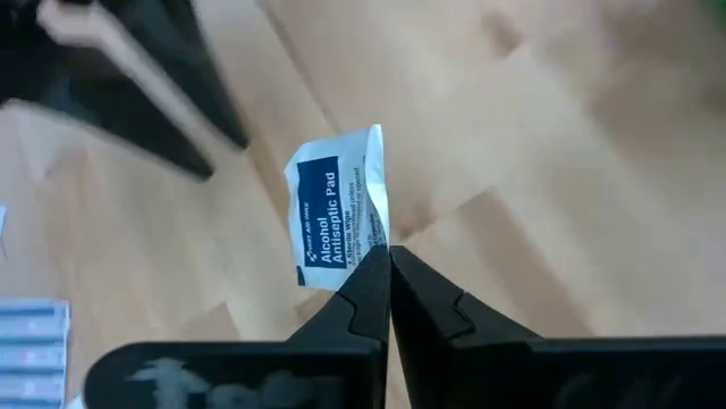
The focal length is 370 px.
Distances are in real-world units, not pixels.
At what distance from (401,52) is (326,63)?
36mm

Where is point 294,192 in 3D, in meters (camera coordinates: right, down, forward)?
(-0.023, -0.004, 0.131)

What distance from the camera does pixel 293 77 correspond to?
0.594 ft

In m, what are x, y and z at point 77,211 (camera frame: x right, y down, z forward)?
(-0.161, 0.005, 0.208)

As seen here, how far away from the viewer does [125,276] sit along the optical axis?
192mm

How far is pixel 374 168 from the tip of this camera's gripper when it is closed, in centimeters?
3.1

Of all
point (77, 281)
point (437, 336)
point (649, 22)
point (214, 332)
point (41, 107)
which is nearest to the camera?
point (437, 336)

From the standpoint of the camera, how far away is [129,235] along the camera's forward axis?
0.640 ft

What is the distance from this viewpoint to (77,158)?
0.214 m

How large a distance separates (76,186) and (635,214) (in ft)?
0.902

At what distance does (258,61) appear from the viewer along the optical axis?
188mm

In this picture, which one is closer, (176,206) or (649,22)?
(649,22)

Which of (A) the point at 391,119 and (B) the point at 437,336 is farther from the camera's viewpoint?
(A) the point at 391,119

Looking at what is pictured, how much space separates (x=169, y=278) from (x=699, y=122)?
23.3 cm

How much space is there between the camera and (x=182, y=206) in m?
0.189

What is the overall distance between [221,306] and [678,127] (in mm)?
201

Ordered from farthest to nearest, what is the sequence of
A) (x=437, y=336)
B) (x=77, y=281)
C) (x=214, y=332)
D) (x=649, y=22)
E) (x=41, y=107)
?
1. (x=77, y=281)
2. (x=214, y=332)
3. (x=649, y=22)
4. (x=41, y=107)
5. (x=437, y=336)

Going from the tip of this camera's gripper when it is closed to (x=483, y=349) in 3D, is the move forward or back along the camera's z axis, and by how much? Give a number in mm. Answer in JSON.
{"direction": "back", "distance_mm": 54}

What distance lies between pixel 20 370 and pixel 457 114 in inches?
10.47

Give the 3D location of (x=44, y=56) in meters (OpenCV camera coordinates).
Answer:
(-0.099, -0.046, 0.115)

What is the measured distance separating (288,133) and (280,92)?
0.022 metres

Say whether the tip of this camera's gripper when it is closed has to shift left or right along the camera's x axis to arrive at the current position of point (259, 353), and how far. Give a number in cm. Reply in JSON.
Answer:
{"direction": "left", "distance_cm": 2.0}

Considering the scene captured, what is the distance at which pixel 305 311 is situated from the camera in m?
0.162

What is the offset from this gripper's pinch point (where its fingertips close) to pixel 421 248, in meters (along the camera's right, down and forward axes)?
(0.014, 0.000, 0.043)

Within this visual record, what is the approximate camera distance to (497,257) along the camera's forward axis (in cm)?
14.4

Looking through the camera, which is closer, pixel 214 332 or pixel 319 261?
pixel 319 261

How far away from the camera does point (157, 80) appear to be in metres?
0.206
